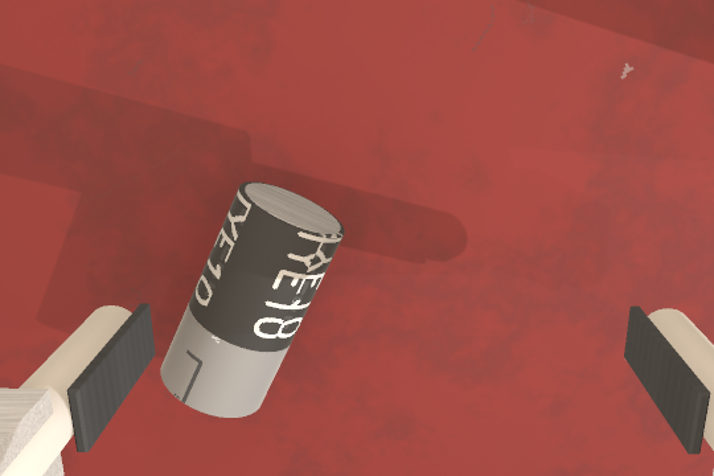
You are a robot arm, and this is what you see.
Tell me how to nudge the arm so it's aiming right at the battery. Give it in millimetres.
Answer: left: 30 millimeters, then up: 7 millimeters
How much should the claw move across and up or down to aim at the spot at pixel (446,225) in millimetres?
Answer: right: 14 millimeters, then up: 15 millimeters
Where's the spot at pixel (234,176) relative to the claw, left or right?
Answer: left
